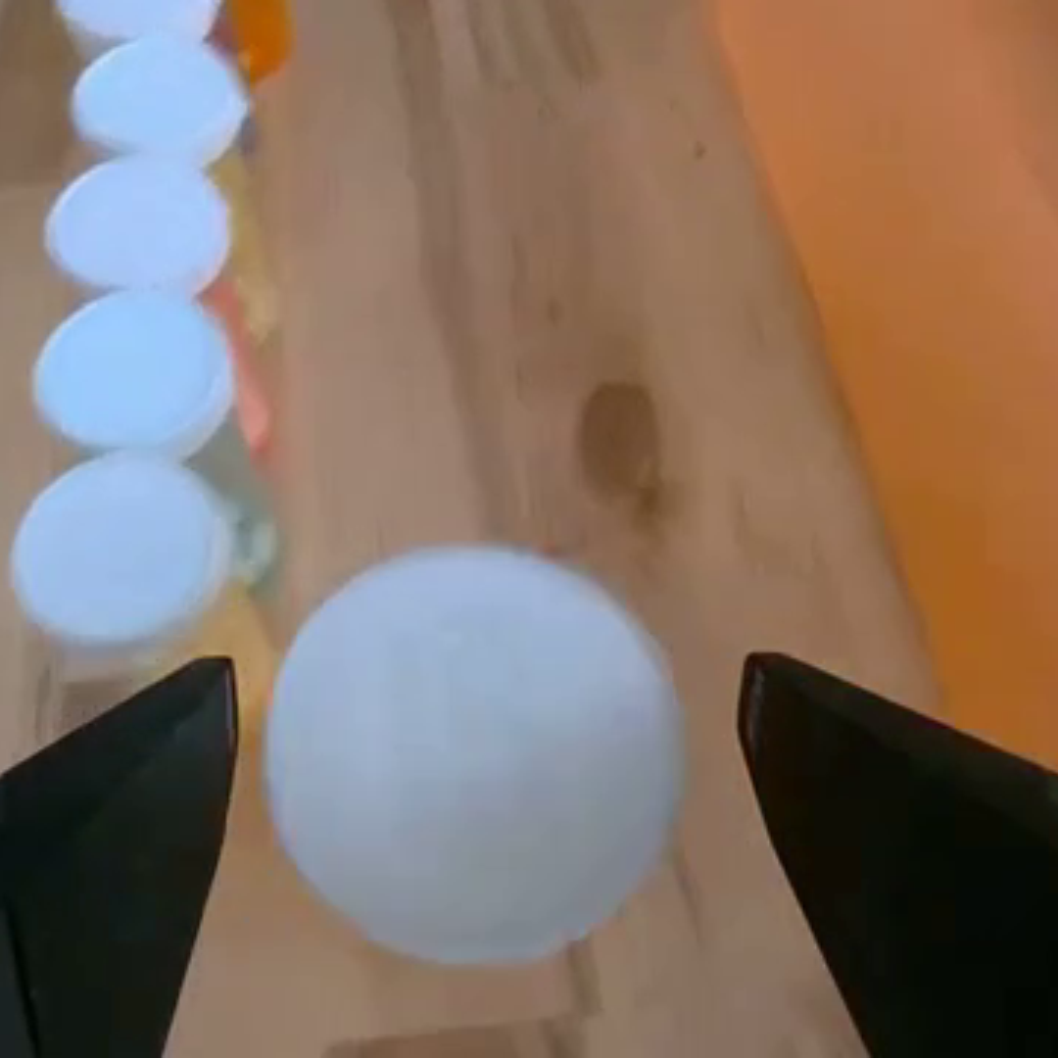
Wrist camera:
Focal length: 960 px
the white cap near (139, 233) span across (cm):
2.7
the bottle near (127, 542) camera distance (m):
0.118
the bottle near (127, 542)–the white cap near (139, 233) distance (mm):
52
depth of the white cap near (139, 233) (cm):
14.2
